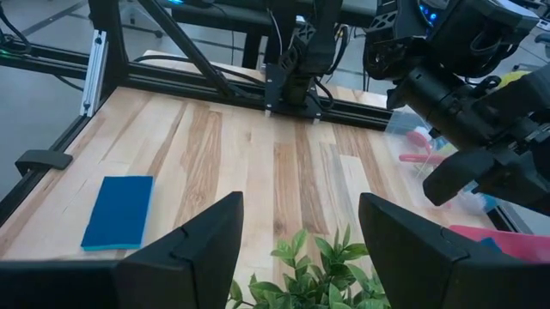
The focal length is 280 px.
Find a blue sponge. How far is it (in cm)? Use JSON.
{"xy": [115, 228], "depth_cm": 34.2}
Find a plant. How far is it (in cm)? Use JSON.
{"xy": [318, 290], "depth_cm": 22.7}
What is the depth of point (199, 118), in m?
0.552
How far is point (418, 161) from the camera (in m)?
0.533
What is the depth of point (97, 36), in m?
0.495
